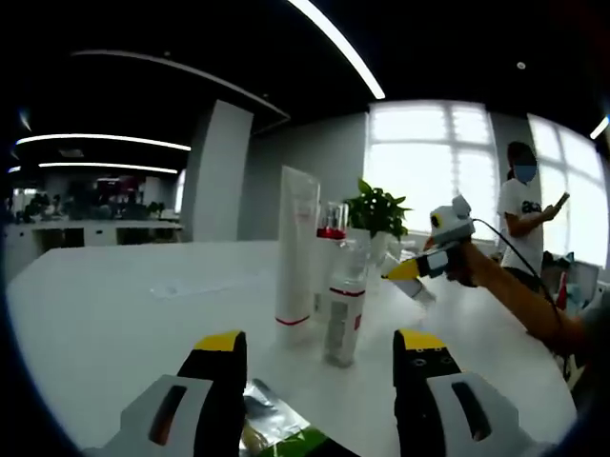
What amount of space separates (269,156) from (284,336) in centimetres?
366.1

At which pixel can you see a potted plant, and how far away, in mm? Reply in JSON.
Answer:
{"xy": [376, 209], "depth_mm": 901}

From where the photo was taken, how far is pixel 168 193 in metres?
3.94

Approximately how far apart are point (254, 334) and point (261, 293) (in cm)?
14.3

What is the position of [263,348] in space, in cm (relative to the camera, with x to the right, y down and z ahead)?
(-5.6, 11.7, 19.2)

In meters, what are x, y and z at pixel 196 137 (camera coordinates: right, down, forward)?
(-1.764, -1.544, 2.354)

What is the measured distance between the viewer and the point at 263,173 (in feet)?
11.30

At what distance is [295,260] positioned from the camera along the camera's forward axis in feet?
0.65

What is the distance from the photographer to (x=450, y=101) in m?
1.70

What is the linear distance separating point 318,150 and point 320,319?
9.557 feet

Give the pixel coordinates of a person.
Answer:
[519, 209]

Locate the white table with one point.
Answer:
[114, 314]

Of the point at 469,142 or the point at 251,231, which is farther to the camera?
the point at 251,231

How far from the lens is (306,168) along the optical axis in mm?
2916

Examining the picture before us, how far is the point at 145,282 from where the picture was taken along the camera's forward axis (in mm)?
288

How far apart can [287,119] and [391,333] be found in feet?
11.67

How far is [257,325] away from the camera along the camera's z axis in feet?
0.80

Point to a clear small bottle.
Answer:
(343, 318)

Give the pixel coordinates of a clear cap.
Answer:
(332,224)

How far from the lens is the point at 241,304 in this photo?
0.30 meters

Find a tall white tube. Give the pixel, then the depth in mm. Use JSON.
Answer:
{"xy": [296, 248], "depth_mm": 196}

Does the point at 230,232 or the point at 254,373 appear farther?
the point at 230,232
